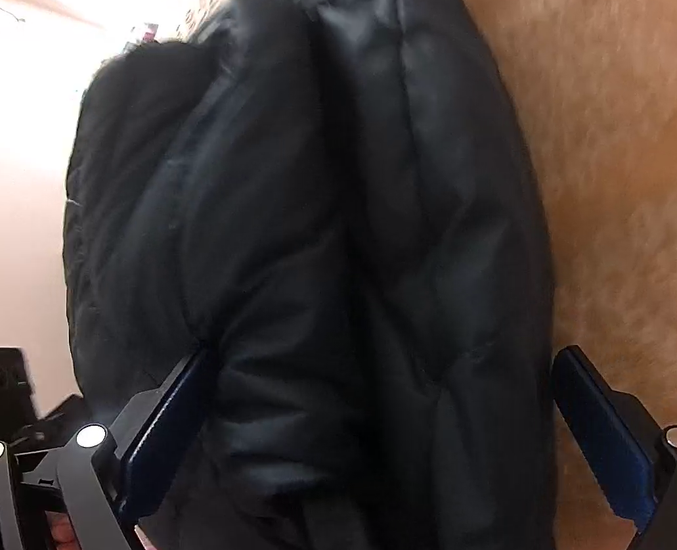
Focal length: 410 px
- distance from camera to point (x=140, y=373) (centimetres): 12.3
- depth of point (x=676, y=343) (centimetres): 9.5
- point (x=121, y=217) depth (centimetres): 12.6
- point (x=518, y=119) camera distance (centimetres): 14.7
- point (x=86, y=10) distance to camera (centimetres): 194.4
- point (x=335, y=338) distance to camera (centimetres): 9.7
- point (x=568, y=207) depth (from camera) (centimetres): 12.9
